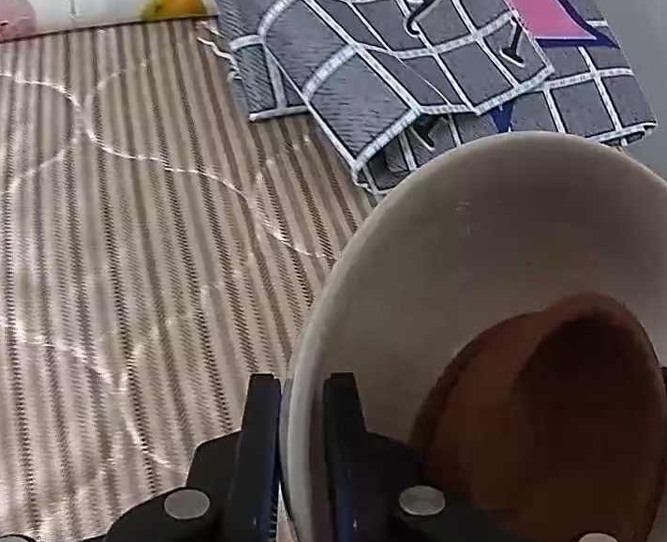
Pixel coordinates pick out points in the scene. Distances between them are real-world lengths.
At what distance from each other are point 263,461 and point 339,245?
18.6 centimetres

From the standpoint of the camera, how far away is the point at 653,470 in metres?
0.117

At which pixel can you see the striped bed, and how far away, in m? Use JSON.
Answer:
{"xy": [8, 192], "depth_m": 0.238}

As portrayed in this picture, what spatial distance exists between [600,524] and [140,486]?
15.5cm

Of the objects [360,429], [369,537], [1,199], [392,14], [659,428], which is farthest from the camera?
[392,14]

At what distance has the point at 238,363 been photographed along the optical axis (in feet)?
0.746

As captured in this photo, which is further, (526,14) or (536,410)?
(526,14)

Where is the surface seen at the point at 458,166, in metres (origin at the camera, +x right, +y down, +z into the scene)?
(0.026, -0.021, 0.115)

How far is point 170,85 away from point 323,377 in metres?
0.242

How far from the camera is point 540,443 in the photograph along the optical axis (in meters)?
0.123

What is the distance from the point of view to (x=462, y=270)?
0.133m

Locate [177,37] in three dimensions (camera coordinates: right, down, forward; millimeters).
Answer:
(-92, -139, 315)

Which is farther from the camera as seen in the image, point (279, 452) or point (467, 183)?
point (467, 183)

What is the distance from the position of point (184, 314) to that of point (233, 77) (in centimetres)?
14.3

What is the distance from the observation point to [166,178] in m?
0.264

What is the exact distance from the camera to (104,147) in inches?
10.48

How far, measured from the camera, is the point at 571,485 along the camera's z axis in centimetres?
12.1

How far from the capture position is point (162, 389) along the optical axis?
21.4cm
